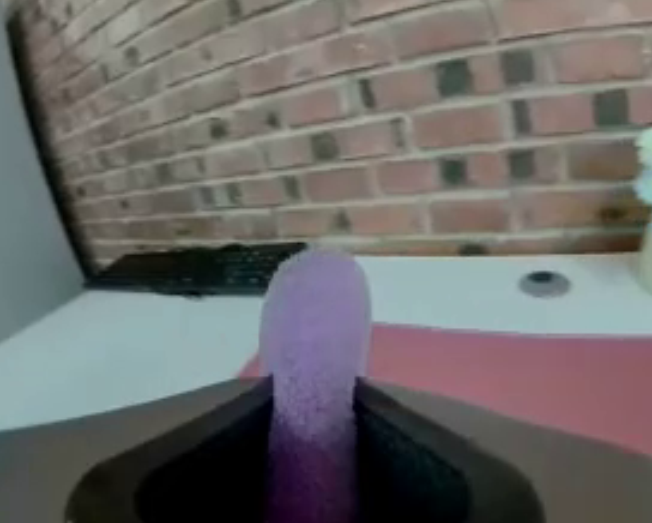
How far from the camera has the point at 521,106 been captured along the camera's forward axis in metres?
0.372

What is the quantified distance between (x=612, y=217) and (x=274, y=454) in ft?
1.570

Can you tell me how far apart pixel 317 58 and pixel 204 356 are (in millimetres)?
402

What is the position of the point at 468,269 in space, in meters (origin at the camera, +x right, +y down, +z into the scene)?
(0.179, 0.014, 0.444)

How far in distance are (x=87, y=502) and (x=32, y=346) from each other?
0.611m

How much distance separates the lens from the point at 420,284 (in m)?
0.441

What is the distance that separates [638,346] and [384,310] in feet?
0.819

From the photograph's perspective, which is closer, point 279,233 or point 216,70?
point 216,70

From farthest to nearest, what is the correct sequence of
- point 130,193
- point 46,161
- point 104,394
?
point 46,161
point 130,193
point 104,394

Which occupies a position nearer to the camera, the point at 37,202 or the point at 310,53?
the point at 310,53

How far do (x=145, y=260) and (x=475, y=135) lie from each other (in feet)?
1.989

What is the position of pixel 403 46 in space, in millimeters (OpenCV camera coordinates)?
(99, -260, 390)

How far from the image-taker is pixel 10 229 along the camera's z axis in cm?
69.9

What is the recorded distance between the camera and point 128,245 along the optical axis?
32.99 inches

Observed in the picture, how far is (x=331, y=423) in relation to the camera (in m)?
0.096

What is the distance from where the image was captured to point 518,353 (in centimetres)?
29.6

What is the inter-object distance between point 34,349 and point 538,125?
0.761 metres

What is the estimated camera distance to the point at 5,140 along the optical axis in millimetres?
661

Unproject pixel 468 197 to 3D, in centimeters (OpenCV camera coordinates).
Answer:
(18.7, -7.9, 45.2)

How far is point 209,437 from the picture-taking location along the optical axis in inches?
2.92

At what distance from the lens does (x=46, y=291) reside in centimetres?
79.7

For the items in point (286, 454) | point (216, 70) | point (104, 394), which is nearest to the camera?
point (286, 454)
